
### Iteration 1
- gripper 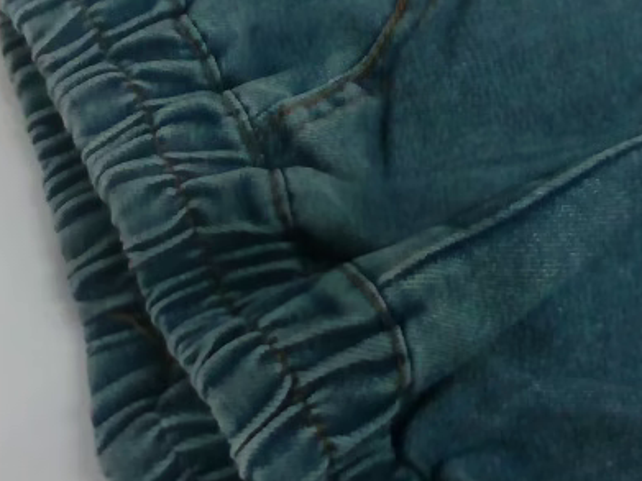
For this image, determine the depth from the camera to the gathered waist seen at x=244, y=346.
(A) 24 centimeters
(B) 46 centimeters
A
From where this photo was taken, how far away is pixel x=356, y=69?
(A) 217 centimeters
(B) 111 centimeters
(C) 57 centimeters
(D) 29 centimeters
D
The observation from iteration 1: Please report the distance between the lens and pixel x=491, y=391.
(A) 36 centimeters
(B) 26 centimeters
B
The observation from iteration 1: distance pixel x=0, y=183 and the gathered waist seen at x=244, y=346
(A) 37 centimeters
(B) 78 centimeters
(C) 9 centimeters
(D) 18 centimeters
C

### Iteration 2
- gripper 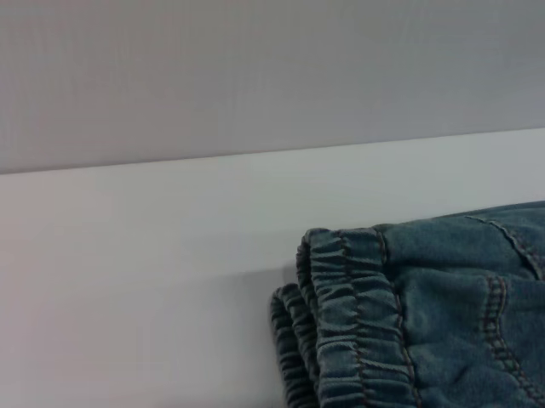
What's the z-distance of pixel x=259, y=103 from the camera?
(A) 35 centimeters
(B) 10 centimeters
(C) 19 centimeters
A

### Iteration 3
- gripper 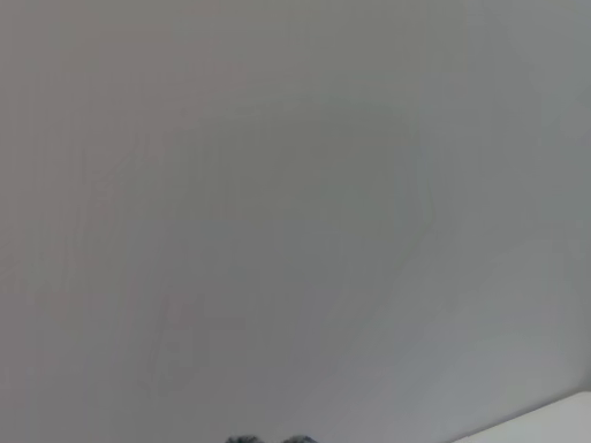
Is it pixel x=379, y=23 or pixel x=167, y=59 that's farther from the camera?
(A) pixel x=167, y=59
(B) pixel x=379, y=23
B
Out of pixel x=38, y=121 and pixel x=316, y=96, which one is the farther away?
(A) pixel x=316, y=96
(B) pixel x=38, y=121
A
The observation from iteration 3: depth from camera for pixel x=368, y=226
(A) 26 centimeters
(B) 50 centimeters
B

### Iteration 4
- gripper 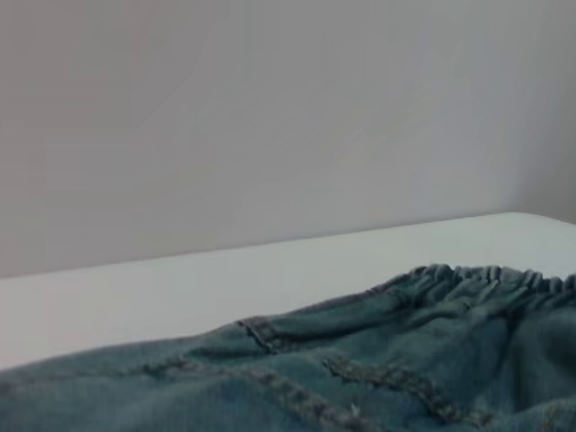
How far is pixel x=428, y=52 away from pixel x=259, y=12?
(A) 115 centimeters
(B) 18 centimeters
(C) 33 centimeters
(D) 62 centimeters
B
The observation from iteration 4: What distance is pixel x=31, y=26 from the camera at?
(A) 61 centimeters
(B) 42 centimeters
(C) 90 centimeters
B
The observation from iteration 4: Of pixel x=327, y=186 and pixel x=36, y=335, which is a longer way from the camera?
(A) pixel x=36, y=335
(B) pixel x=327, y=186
B
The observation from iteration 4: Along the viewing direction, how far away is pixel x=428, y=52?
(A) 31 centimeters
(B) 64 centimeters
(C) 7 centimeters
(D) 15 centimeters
B
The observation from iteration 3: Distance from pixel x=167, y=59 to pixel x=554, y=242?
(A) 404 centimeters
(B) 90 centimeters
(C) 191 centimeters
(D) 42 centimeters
D
